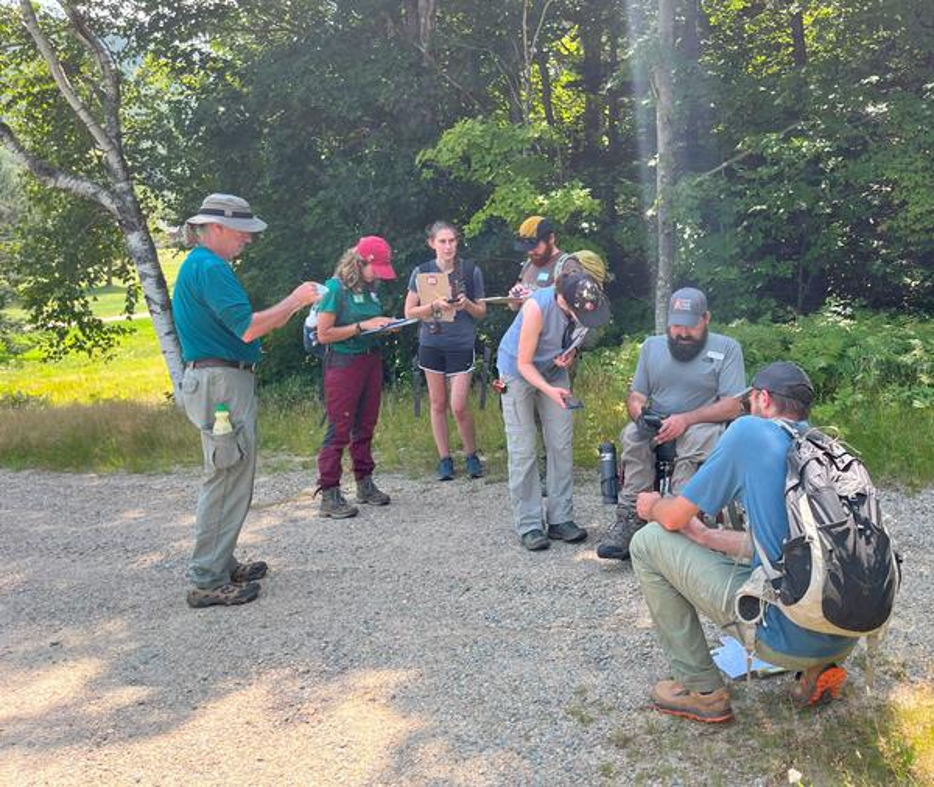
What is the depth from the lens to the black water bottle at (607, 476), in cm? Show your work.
Opposite edges: (605, 441), (611, 505)
Actual size across the line of sight ≈ 36.2 cm
Size in pixels = sqrt((611 - 605)^2 + (505 - 441)^2) = 64 px
Focal length ≈ 930 px
Distance from the camera = focal length * actual size / size in pixels = 930 * 36.2 / 64 = 526.0 cm
